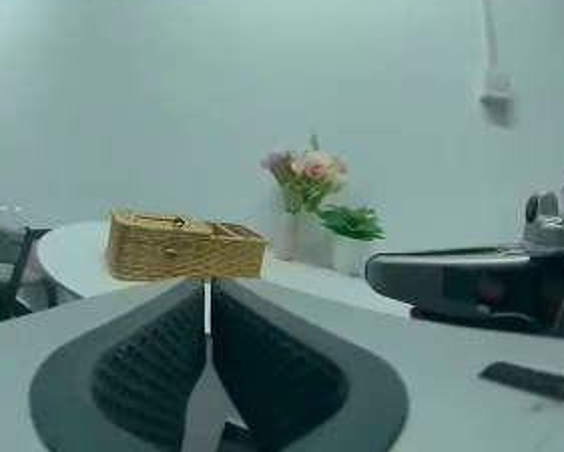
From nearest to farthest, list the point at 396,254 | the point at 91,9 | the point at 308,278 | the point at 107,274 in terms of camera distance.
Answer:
1. the point at 396,254
2. the point at 107,274
3. the point at 308,278
4. the point at 91,9

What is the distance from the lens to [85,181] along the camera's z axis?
111.2cm

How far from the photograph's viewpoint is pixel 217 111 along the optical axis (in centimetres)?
99.9

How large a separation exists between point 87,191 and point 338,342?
133.2cm

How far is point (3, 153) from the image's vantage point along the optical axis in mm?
1185

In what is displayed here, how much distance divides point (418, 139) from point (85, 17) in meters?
1.568

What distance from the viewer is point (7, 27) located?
1.115 m

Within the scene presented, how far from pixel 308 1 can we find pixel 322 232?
80.7 cm

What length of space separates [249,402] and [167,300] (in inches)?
1.68

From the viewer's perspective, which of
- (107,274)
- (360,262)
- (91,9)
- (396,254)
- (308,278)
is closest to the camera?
(396,254)

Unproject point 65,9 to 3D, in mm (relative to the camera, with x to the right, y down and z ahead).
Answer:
(-1118, -1092, 1042)

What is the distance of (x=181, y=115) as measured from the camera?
1.019m

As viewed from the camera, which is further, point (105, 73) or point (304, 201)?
point (105, 73)

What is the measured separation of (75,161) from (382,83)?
1.270 metres

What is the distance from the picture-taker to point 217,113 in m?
1.001

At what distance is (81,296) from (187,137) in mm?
765

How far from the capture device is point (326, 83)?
0.942m

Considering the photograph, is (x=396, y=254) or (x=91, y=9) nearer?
(x=396, y=254)

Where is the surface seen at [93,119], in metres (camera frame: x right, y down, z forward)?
(-0.803, -0.424, 1.078)

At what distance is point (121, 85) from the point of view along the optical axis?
104.0cm

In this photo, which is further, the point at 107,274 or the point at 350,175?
the point at 350,175

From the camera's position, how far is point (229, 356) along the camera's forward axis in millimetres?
109

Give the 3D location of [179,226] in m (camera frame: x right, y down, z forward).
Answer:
(-0.183, 0.005, 0.539)
